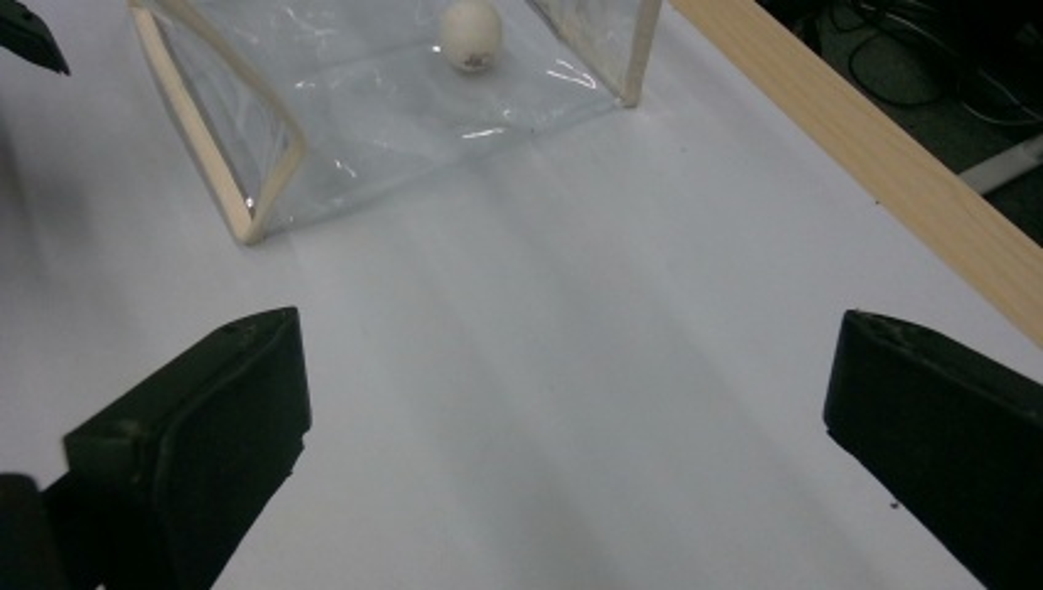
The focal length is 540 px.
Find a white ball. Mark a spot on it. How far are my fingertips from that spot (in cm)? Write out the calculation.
Where the fingertips would meet: pixel (562, 325), depth ≈ 11.2 cm
White ball: pixel (473, 28), depth ≈ 33.1 cm
Forward = object depth - fingertip depth = 33.1 - 11.2 = 21.9 cm
Right of the fingertips ≈ -3.8 cm
Down from the fingertips ≈ -17.2 cm
Total distance = sqrt(forward^2 + right^2 + down^2) = sqrt(21.9^2 + (-3.8)^2 + (-17.2)^2) = 28.1 cm
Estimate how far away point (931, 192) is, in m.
0.355
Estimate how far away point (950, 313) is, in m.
0.285
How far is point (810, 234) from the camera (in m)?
0.302
